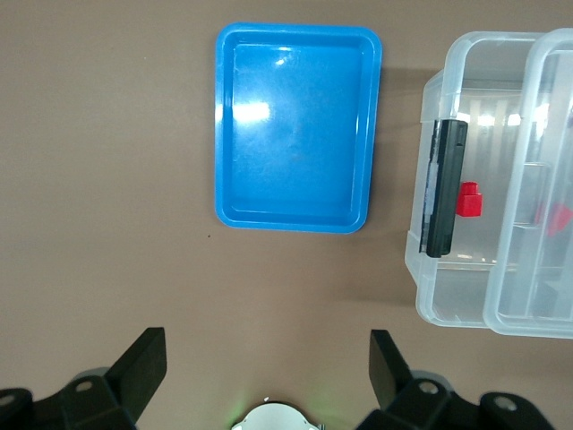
Which direction, right or left, would a robot push the latch to get it to the blue tray located at (299, 133)? -> Left
Which direction, right or left, would a robot push the red block located at (467, 198) to get it to the blue tray located at (299, 133)? -> Left
Looking at the frame, which way is the red block located at (467, 198) from the blue tray located at (299, 133), up or down? -> Down
